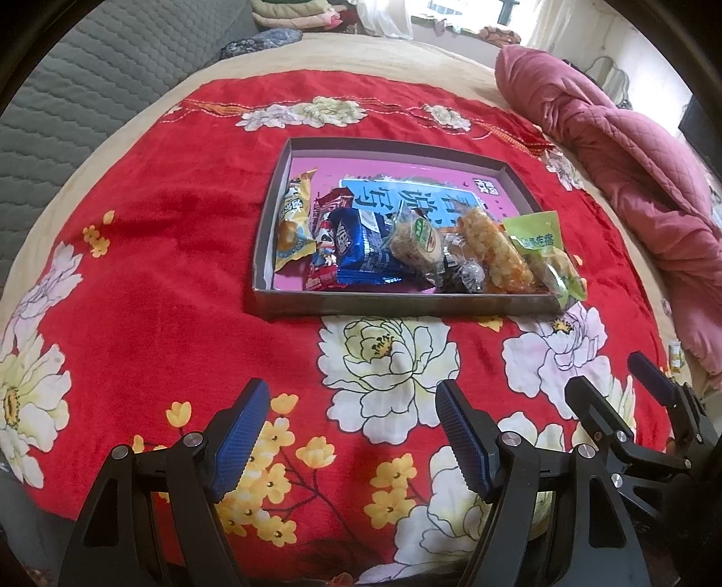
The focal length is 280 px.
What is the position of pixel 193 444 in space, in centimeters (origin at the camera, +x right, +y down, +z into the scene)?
(-4.9, 4.1, 6.7)

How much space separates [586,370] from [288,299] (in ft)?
0.91

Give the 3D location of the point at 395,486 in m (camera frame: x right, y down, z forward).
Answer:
(0.024, 0.107, 0.142)

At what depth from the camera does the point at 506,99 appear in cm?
57.6

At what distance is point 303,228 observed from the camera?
20.9 centimetres

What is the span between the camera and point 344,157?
1.006 feet

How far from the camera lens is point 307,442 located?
6.03 inches

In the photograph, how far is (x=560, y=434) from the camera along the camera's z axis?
6.40 inches

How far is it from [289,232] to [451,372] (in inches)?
6.30

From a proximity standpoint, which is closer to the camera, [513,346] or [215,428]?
[215,428]

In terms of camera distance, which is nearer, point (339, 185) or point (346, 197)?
point (346, 197)

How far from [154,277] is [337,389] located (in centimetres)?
17.6

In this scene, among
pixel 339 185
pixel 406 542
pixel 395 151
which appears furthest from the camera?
pixel 395 151

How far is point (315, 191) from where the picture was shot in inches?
10.68

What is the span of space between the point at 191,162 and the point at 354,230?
26.1cm

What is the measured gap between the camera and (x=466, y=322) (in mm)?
209

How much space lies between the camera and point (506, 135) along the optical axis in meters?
0.41
